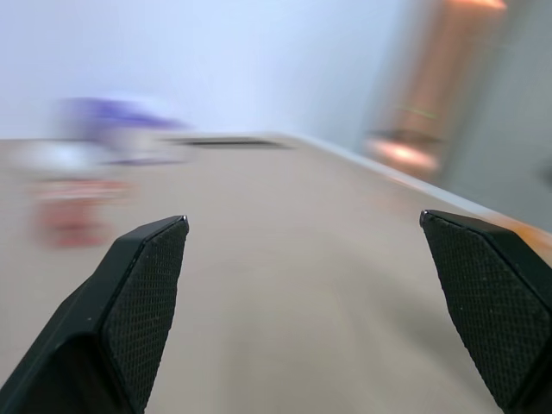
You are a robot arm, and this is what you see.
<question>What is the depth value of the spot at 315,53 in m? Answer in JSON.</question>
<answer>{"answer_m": 0.853}</answer>
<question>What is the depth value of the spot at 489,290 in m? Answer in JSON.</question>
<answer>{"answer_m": 0.071}</answer>
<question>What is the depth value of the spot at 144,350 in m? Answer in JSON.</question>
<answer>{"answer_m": 0.069}</answer>
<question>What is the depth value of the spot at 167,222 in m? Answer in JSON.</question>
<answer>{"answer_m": 0.094}</answer>
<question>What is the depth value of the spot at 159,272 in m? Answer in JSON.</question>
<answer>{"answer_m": 0.079}</answer>
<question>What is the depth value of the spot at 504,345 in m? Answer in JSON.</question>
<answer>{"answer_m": 0.066}</answer>
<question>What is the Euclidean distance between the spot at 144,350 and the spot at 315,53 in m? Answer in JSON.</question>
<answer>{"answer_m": 0.897}</answer>
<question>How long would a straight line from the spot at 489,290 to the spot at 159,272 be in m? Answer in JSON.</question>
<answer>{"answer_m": 0.073}</answer>
